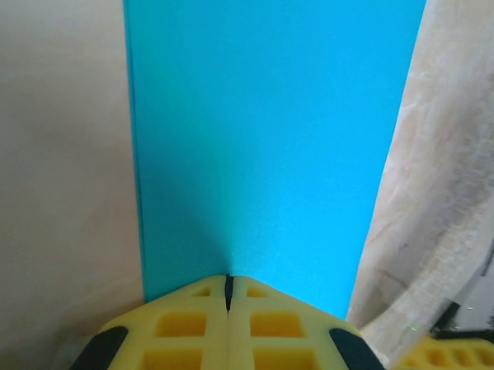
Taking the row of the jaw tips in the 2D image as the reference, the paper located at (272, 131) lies above it.
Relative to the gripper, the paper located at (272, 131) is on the right.
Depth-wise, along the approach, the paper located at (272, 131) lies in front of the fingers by 1 cm.
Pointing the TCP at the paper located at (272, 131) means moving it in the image up.
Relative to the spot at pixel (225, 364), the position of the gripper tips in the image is higher.
